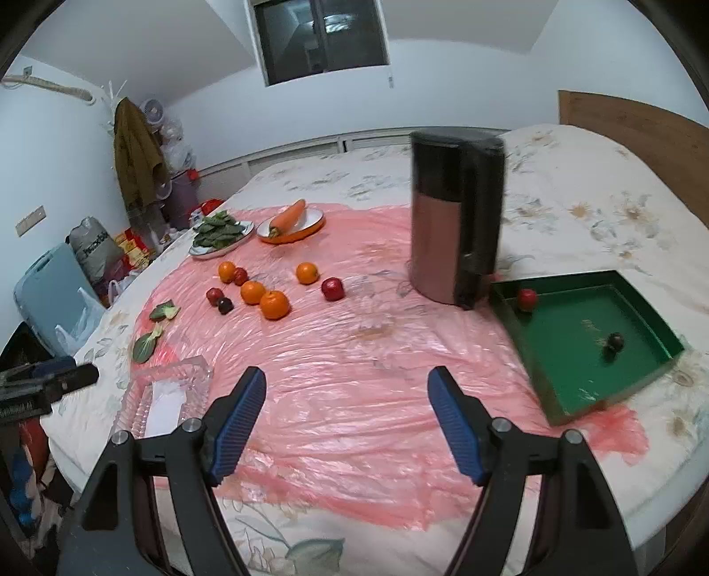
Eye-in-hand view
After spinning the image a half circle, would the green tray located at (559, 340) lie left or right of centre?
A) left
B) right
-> A)
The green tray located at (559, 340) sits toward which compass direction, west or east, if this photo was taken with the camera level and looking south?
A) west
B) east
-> A)
